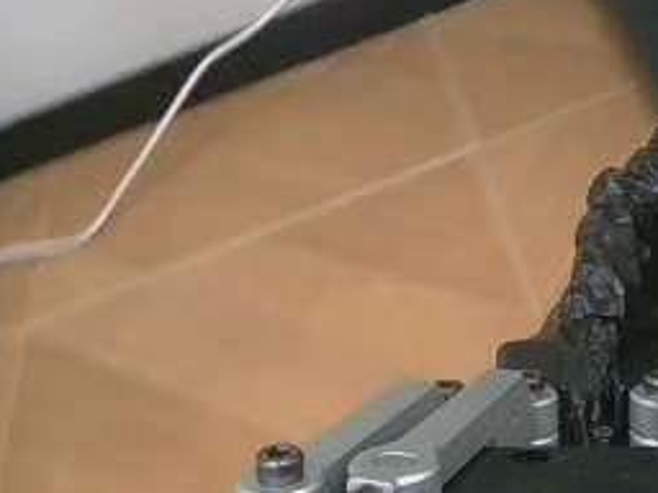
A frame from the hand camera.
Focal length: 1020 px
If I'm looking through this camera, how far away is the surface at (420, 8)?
1.011 m.
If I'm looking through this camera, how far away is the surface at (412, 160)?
0.869 m.
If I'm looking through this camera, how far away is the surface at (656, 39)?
0.704 m.
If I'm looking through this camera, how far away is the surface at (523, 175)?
0.799 m.
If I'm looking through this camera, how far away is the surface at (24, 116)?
1.064 m.
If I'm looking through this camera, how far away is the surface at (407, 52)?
0.988 m.
